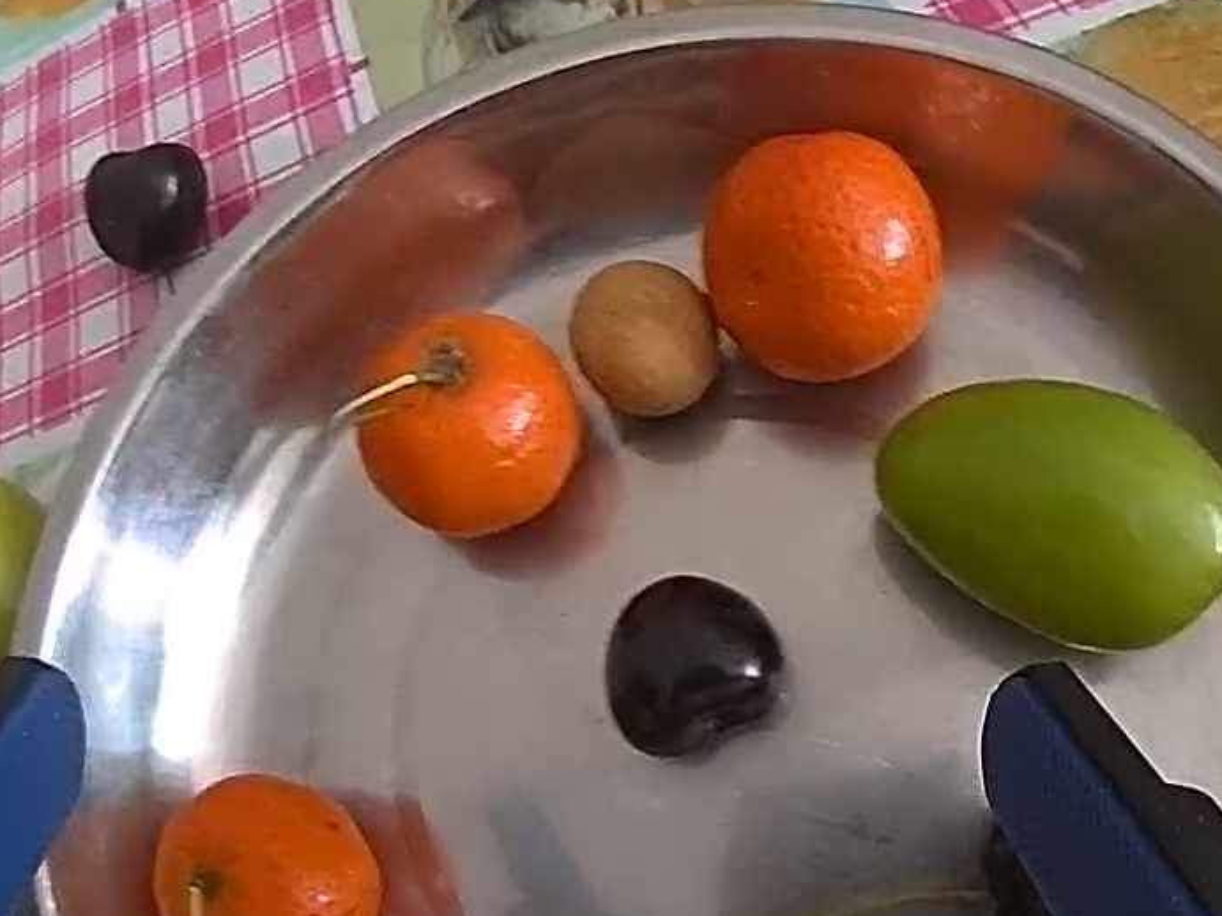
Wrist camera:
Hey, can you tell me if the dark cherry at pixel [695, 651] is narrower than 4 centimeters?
Yes.
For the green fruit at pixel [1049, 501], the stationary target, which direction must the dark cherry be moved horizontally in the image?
right
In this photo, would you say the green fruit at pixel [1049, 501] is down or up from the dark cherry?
up
